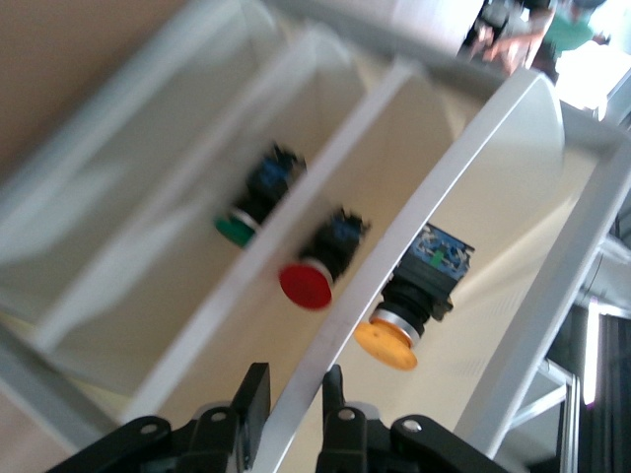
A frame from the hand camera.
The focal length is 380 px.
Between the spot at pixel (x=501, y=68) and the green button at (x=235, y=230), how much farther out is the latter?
6.4 centimetres more distance.

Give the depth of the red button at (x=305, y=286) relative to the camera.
Approximately 25.3 centimetres.

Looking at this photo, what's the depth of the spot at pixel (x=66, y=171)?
About 22.7 centimetres.

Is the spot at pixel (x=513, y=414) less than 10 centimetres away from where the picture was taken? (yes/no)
No.

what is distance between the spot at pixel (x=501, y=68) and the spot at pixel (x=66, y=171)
Around 26.2 centimetres.

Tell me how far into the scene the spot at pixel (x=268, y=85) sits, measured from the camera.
Somewhere near 23.7 centimetres.

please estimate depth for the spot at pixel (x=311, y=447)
Maybe 23.0 centimetres.

